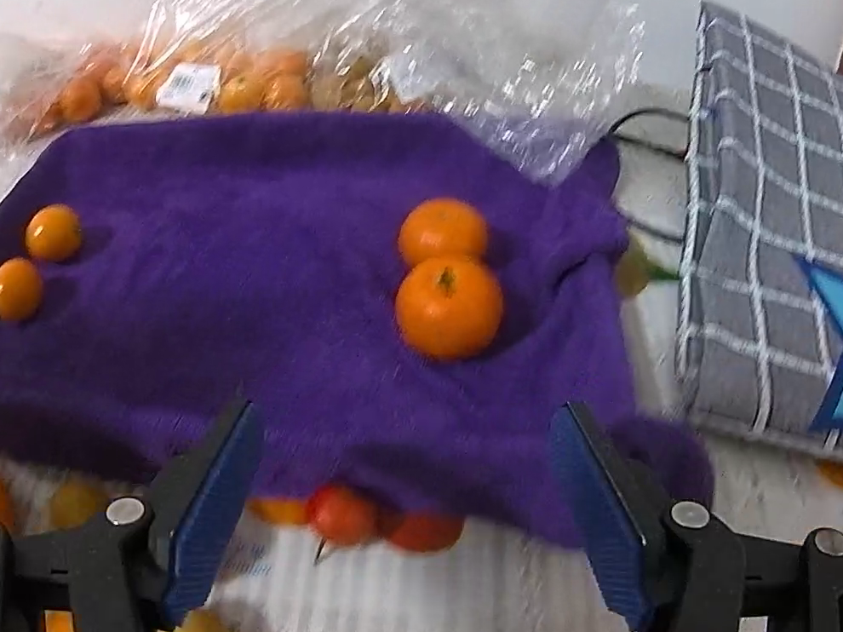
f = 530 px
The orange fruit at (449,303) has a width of 0.042 m.
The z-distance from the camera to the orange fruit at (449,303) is 0.196 m.
